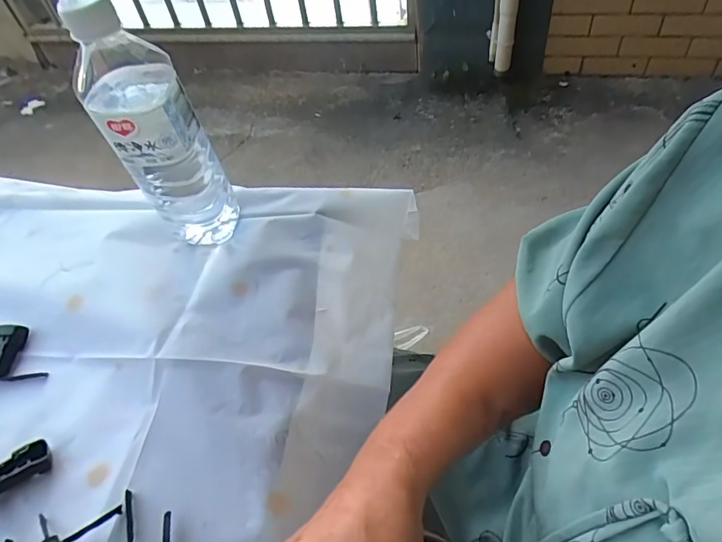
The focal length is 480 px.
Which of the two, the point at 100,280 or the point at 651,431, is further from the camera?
the point at 100,280

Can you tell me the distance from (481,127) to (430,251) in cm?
52.2

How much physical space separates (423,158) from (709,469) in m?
1.24

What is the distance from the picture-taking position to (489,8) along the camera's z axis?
4.516 feet

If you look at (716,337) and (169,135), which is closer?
(716,337)

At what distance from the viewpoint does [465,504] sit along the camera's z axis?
406 millimetres

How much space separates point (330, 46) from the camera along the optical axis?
162.5cm

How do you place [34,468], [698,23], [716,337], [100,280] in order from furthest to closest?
[698,23] → [100,280] → [34,468] → [716,337]

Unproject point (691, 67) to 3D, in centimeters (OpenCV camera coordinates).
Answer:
(95.2, -58.8, 130.7)

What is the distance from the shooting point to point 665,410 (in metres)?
0.20

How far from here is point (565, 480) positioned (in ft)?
0.77

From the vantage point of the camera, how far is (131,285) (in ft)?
1.42

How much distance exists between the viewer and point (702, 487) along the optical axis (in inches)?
6.79

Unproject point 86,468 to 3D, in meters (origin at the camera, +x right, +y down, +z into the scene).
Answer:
(-0.189, 0.137, 0.352)

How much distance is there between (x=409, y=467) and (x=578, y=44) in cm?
150.2

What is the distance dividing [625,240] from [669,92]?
1.41m

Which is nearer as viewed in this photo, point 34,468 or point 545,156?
point 34,468

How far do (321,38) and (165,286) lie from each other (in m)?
1.41

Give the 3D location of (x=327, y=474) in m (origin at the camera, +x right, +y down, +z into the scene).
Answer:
(-0.023, 0.143, 0.341)

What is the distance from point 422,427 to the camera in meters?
0.27

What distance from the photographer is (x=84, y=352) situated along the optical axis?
1.341 ft

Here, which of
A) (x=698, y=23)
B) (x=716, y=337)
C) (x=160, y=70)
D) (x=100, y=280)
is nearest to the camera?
(x=716, y=337)

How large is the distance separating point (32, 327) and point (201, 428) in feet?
0.63
